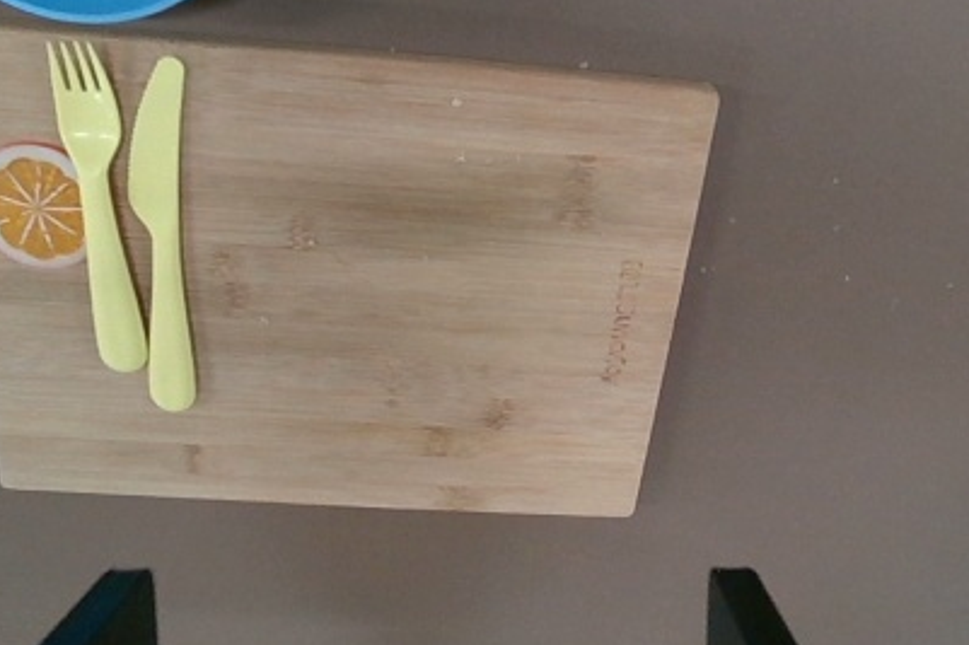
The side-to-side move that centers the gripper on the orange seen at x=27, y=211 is 0.193 m left.
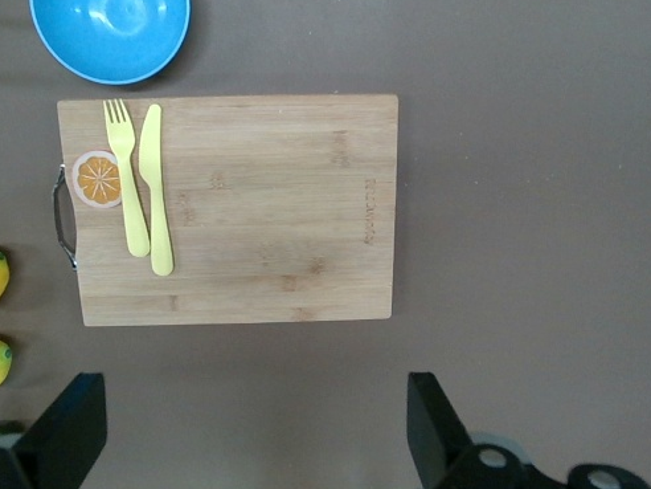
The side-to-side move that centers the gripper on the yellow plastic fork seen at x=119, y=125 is 0.153 m left.
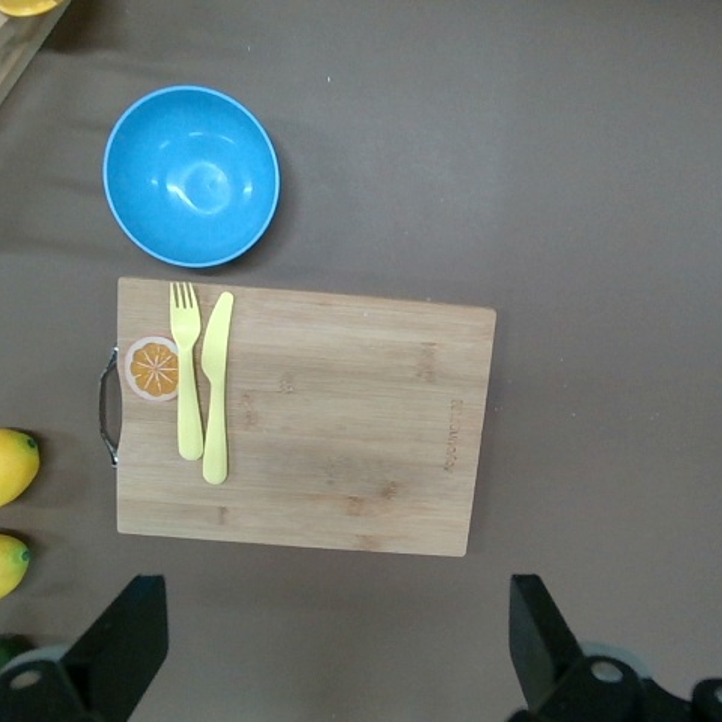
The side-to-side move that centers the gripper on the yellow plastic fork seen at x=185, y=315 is 0.153 m left.
